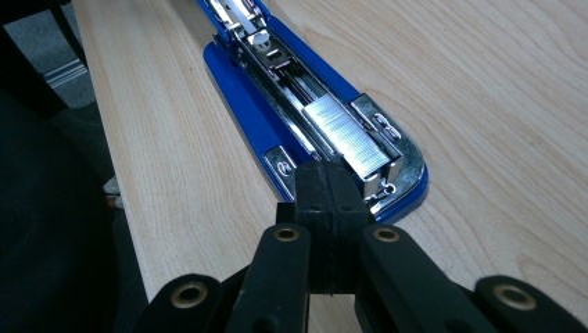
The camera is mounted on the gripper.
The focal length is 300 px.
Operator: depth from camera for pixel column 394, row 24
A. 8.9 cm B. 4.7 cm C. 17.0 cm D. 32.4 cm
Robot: C. 17.0 cm
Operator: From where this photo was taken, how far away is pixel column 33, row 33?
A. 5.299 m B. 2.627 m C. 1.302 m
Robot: C. 1.302 m
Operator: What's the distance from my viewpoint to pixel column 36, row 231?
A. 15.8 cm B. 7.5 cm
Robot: A. 15.8 cm
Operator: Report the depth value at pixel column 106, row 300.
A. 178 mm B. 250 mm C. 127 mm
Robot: A. 178 mm
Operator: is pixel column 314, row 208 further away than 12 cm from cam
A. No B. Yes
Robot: A. No
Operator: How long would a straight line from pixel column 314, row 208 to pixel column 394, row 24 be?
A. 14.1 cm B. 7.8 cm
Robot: A. 14.1 cm
